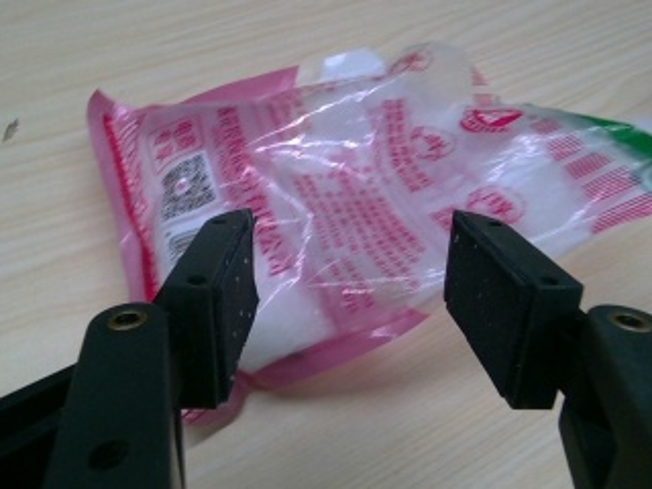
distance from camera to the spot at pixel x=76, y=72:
0.253 meters
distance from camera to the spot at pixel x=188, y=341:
0.076 meters
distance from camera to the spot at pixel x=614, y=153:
0.165 meters
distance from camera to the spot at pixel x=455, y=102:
0.202 meters
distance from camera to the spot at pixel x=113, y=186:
0.183 meters
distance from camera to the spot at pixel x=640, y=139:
0.168 meters
